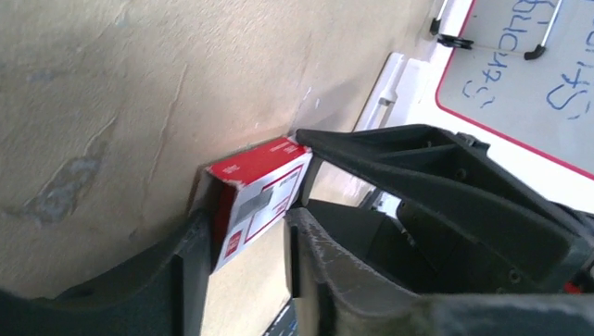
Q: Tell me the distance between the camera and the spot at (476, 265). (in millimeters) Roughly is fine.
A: 187
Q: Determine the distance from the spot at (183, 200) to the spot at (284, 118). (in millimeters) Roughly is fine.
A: 72
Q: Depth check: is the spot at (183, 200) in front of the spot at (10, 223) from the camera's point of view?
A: Nope.
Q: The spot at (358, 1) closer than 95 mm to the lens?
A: Nope.
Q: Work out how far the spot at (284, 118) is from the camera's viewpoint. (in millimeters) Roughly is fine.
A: 192
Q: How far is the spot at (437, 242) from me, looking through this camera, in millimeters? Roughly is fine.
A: 212
